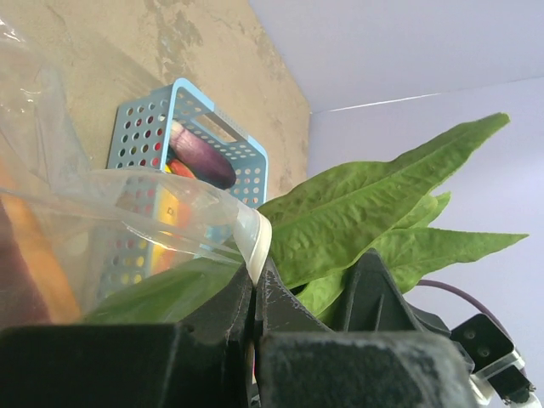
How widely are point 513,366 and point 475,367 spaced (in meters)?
0.025

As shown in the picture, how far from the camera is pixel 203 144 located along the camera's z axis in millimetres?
411

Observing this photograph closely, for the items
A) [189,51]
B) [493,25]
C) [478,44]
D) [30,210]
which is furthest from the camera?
[478,44]

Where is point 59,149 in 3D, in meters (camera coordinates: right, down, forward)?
(-0.192, -0.051, 0.289)

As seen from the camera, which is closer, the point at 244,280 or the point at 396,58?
the point at 244,280

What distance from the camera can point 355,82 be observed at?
0.865 m

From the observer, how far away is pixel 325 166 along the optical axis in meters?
0.956

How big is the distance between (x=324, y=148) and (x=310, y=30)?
0.348 metres

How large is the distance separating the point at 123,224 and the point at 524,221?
0.814 m

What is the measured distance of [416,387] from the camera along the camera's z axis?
0.029 meters

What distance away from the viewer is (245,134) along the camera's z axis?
42.4 centimetres

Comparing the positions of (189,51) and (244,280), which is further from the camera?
(189,51)

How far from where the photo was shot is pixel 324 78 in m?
0.856

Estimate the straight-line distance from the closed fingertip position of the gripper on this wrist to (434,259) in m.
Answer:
0.114

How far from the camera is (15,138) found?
0.262m

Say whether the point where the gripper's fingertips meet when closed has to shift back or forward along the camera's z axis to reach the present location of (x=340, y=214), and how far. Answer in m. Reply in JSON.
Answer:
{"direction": "forward", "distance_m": 0.021}

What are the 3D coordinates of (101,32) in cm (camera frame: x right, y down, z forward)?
(-17.6, -17.6, 33.0)

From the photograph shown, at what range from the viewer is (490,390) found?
0.241 m

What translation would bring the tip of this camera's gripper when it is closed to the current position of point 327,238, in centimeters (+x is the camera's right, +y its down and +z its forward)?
(3.5, -0.9, 2.2)

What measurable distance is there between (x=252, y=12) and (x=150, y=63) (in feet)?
1.155

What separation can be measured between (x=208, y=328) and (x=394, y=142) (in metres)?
0.917

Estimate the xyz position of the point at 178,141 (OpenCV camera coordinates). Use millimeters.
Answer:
(-111, -74, 372)

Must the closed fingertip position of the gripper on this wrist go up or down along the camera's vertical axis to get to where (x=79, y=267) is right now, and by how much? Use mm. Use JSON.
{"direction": "down", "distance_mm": 26}

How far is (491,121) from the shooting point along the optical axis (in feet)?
0.513

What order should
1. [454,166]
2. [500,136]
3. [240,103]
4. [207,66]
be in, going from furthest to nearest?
[500,136] → [240,103] → [207,66] → [454,166]

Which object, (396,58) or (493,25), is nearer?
(493,25)

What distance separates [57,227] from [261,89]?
1.633ft
